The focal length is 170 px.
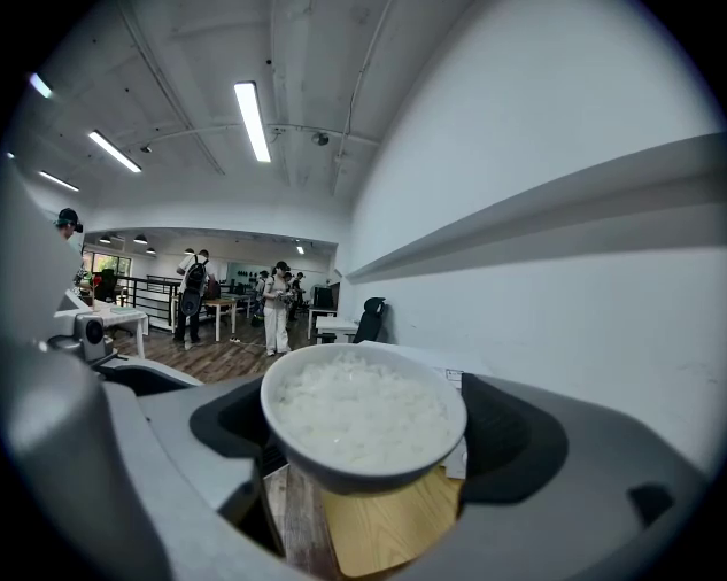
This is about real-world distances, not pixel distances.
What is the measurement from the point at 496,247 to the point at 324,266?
5.380 metres

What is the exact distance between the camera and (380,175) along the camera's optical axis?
174.0cm

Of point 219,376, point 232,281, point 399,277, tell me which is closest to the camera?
point 399,277

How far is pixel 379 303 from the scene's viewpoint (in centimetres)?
156.6

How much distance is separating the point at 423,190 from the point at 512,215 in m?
0.530

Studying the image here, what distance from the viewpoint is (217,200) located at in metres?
2.818

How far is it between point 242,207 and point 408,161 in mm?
3533

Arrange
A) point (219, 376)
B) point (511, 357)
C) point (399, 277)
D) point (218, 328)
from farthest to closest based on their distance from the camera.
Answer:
1. point (218, 328)
2. point (219, 376)
3. point (399, 277)
4. point (511, 357)

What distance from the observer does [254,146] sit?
5.523 feet

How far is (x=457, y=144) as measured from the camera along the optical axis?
1.840ft

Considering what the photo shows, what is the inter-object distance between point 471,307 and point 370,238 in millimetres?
1412

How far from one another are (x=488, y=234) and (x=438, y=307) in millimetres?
476

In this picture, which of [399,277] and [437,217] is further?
[399,277]

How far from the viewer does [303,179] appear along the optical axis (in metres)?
3.149

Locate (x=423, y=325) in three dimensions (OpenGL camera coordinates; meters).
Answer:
(0.384, -0.226, -1.070)

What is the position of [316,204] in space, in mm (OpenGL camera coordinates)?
(-1031, 1869, -3499)

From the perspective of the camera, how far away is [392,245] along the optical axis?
50.01 inches

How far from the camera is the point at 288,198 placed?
330.1 centimetres

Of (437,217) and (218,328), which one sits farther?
(218,328)

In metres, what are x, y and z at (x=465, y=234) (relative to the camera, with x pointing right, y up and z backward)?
(0.493, 0.270, -0.743)

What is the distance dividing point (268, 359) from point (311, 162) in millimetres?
3482

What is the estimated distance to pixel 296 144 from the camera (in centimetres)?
209.7

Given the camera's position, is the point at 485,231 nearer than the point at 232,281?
Yes
